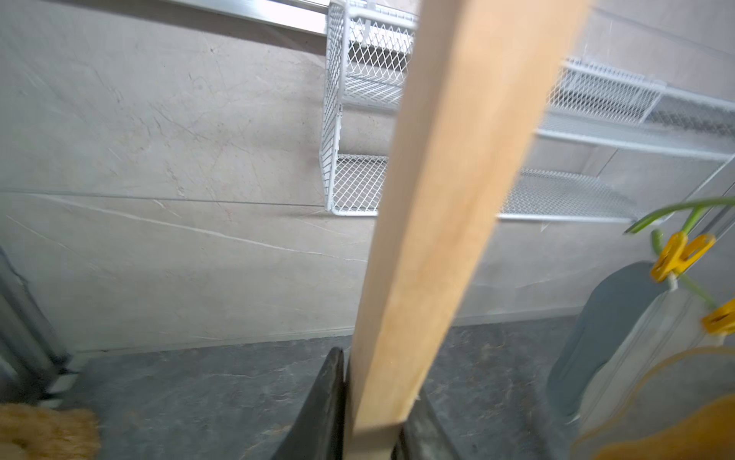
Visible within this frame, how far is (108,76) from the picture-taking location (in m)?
0.228

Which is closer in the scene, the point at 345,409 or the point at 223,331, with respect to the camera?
the point at 345,409

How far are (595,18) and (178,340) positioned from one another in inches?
26.76

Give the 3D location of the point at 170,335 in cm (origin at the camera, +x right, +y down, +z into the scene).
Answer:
(-29.7, 16.3, 38.7)

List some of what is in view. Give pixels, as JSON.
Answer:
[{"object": "blue-grey insole", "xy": [609, 318]}]

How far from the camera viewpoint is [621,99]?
0.323 m

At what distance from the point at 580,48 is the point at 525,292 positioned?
1.388 ft

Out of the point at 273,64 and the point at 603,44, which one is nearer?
the point at 273,64

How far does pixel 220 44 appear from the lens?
0.232 meters

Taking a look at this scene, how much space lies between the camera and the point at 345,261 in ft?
1.294

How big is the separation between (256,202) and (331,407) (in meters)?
0.288

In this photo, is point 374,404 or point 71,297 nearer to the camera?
point 374,404

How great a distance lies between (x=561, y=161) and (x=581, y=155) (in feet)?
0.118

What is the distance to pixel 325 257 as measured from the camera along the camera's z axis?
0.383 meters

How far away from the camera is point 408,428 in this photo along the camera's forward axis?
6.1cm

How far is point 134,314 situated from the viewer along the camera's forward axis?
0.355m

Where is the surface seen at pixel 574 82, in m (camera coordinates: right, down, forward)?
(0.243, -0.151, 0.301)

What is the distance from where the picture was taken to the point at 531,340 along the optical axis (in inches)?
19.88
